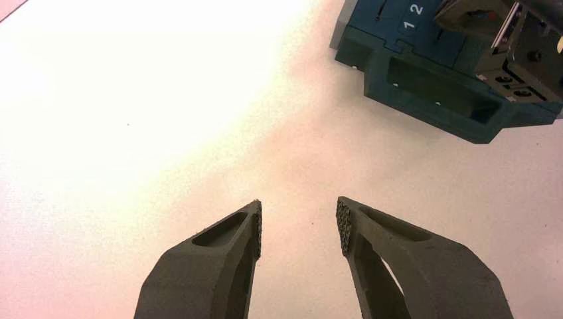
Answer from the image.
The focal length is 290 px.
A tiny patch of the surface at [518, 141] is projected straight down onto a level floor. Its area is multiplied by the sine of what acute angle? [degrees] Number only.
90
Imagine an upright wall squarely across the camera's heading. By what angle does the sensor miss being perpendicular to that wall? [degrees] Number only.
5
